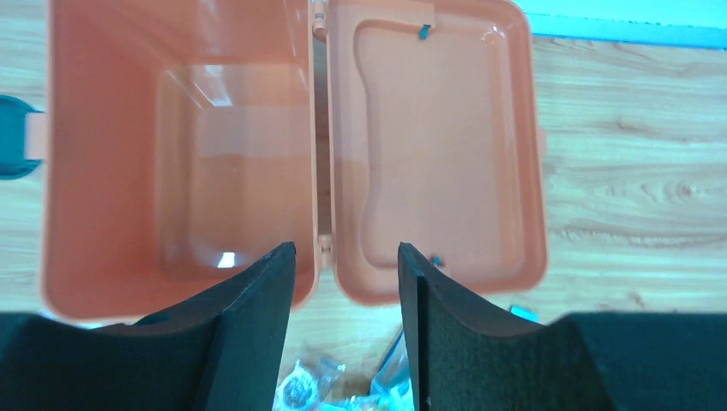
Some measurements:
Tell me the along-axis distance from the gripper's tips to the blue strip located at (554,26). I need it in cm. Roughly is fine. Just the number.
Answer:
30
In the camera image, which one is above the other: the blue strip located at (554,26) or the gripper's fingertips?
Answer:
the blue strip located at (554,26)
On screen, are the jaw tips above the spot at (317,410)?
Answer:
yes
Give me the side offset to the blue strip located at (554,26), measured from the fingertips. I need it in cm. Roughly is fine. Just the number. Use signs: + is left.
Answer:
-20
